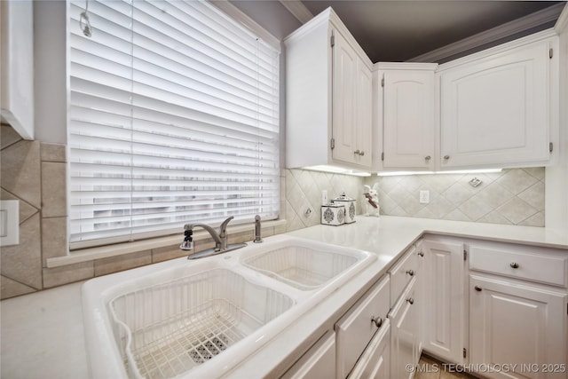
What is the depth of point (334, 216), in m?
1.66
